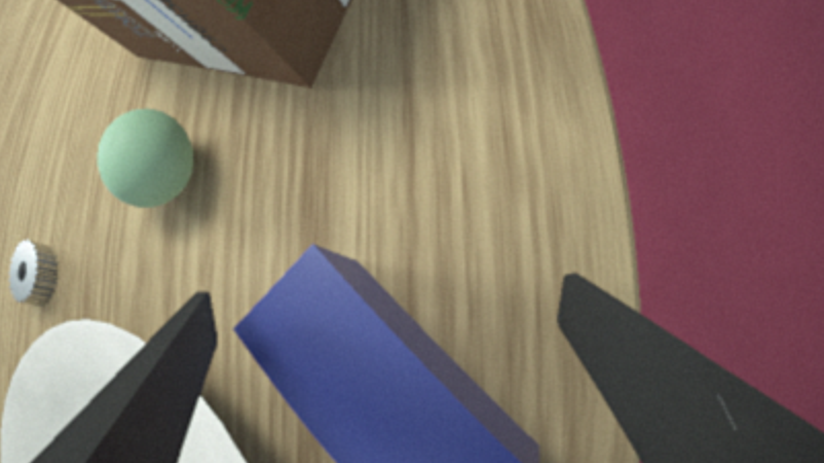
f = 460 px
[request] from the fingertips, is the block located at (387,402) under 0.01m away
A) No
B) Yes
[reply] A
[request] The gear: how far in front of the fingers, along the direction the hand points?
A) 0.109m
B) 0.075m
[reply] B
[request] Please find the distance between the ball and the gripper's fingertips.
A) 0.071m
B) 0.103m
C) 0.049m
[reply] B
